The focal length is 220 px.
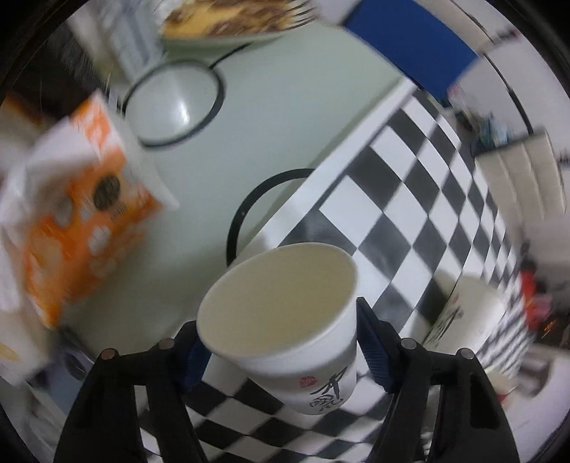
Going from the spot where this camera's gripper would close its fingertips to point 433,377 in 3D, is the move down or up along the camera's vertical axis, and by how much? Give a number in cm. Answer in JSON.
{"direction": "down", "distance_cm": 1.9}

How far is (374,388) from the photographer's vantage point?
0.612 ft

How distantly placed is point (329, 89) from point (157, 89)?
0.571 feet

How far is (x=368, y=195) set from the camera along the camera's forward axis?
0.184 m

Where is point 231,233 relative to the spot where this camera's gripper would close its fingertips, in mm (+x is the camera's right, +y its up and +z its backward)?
(-41, 41, -32)

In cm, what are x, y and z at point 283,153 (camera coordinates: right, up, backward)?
(-0.3, 7.3, -17.2)

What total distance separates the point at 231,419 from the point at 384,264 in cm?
21.1

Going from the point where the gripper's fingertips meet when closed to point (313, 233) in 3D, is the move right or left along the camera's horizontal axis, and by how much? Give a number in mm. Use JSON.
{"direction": "right", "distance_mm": 22}

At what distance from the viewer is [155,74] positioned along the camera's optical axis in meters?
0.143

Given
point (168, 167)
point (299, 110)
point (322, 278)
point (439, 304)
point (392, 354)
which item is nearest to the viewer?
point (392, 354)

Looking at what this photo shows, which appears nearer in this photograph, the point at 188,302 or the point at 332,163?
the point at 188,302

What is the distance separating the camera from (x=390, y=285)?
0.617 feet

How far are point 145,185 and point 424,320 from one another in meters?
0.280

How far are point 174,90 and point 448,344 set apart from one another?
14.75 inches

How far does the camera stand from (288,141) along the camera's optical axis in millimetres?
173

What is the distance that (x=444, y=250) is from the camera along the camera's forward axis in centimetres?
20.6

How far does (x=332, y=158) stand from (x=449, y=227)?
16.7 centimetres

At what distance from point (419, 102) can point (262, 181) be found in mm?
244

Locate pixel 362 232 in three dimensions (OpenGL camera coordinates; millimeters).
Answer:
(66, 8, -182)

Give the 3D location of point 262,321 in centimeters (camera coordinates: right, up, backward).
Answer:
(-0.9, -3.0, -7.7)

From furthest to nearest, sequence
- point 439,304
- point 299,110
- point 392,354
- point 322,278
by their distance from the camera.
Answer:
point 439,304 > point 299,110 > point 322,278 > point 392,354

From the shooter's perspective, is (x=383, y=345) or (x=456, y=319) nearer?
(x=383, y=345)

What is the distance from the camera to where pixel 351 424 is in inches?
7.14

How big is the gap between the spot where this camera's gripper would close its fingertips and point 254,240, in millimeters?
55

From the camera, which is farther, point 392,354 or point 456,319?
point 456,319

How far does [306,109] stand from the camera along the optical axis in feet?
0.580

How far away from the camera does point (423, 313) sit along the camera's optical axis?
199mm
